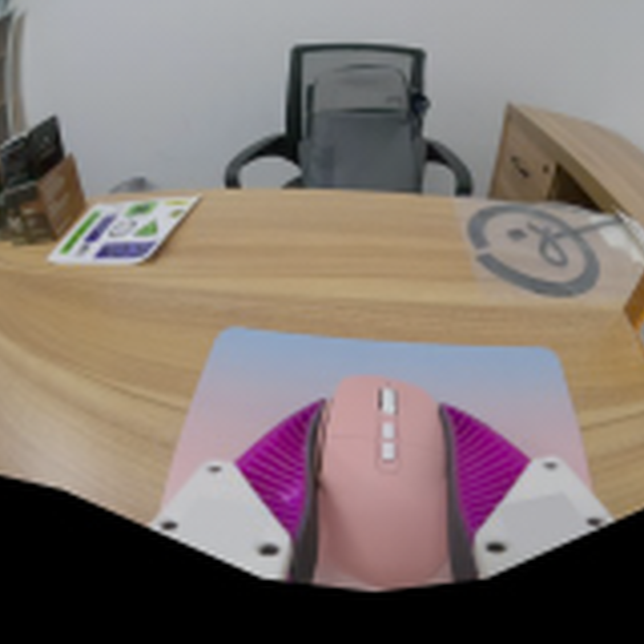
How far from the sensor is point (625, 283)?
0.277 metres

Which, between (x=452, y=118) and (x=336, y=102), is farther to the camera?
(x=452, y=118)

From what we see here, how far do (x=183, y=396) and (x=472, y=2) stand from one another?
155.2cm

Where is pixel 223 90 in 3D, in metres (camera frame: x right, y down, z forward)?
(-0.478, -0.985, 1.264)

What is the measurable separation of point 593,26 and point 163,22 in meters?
1.918

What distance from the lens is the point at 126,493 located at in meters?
0.180

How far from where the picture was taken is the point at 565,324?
252mm

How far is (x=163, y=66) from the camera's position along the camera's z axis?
117.6cm

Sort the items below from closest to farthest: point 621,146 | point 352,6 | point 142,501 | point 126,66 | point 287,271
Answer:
point 142,501 < point 287,271 < point 621,146 < point 352,6 < point 126,66

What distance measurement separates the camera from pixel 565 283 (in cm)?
28.4

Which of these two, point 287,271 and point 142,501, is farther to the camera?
point 287,271

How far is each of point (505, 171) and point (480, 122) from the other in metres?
0.442

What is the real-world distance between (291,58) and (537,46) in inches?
40.39

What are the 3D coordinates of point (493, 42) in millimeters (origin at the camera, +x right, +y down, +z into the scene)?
(646, -1101, 939)

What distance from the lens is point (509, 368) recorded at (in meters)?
0.229

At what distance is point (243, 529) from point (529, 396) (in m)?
0.211

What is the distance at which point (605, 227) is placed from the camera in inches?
13.72

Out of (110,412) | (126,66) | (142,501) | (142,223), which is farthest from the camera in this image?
(126,66)

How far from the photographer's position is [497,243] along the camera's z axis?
332mm

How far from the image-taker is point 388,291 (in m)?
0.294

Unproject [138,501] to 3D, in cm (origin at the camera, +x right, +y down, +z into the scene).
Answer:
(-12.1, 11.8, 17.8)

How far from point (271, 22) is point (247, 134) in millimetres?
533
